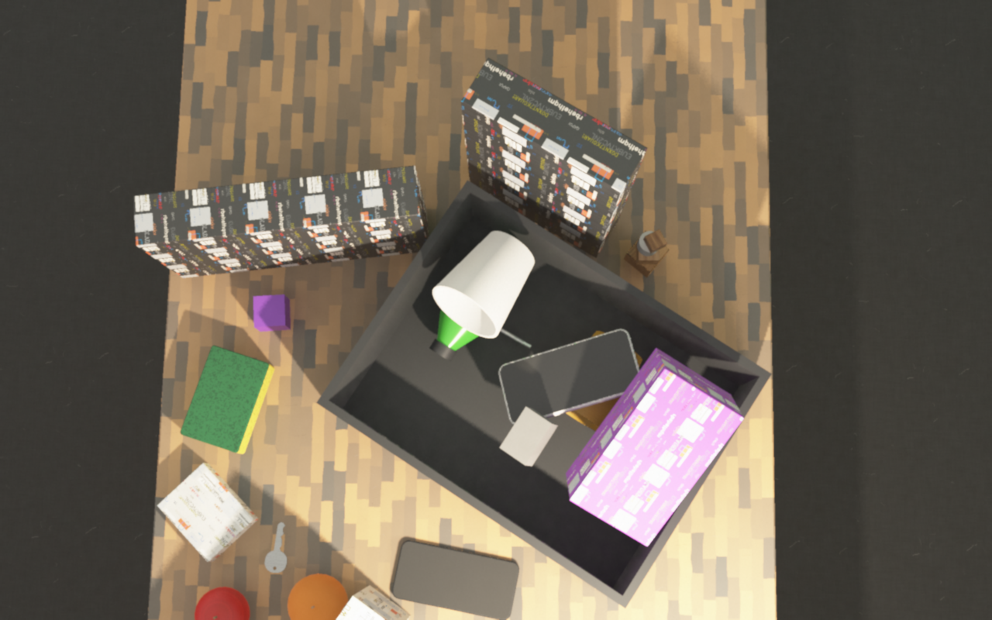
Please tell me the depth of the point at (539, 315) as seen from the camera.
145 centimeters.
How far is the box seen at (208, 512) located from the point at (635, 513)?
50 centimeters.
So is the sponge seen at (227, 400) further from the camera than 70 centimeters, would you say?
Yes.
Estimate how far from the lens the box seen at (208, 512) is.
139 centimeters.
